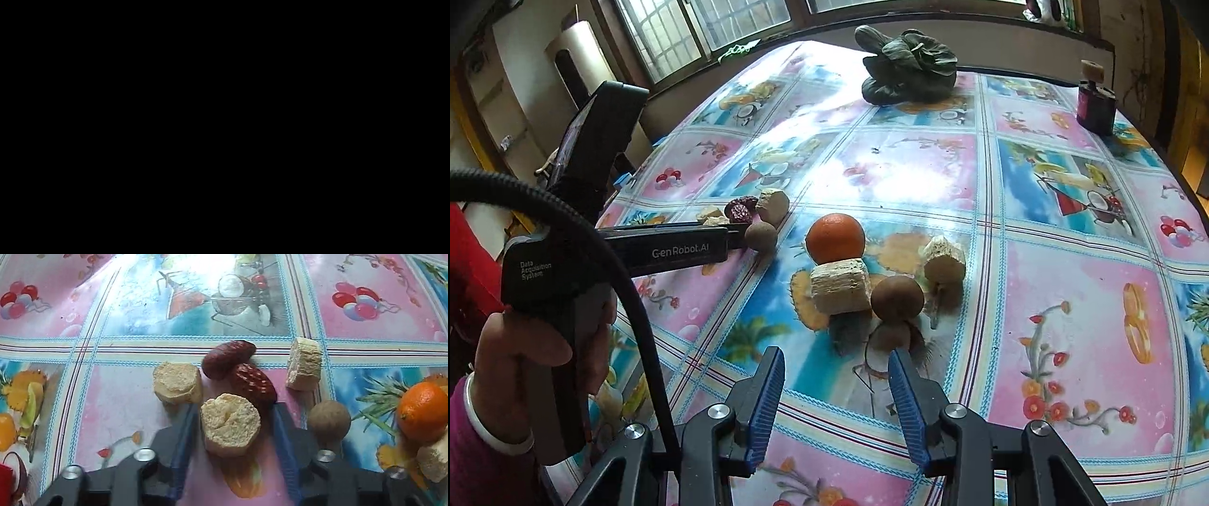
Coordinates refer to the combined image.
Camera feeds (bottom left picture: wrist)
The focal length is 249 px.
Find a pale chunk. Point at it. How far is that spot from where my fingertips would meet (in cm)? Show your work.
Where the fingertips would meet: at (232, 415), depth ≈ 13.1 cm
Pale chunk: at (230, 430), depth ≈ 10.8 cm
Ahead = object depth − fingertip depth = 10.8 − 13.1 = -2.3 cm
Right of the fingertips ≈ -0.1 cm
Down from the fingertips ≈ 0.1 cm
Distance = √(ahead² + right² + down²) = √((-2.3)² + (-0.1)² + 0.1²) = 2.3 cm
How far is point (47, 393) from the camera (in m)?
0.130
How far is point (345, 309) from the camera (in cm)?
17.0
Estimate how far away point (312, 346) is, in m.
0.123
